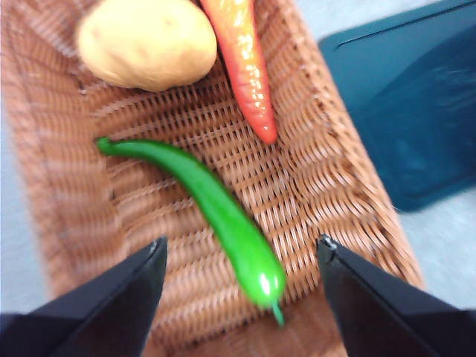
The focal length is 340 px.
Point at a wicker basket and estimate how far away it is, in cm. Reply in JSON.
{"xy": [320, 186], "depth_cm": 23.7}
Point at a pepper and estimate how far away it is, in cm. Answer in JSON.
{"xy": [223, 211], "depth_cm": 22.1}
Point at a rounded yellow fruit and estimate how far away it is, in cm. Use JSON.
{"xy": [145, 44], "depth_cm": 21.7}
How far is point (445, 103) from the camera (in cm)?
29.5
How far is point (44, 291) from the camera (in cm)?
23.8
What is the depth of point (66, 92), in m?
0.242
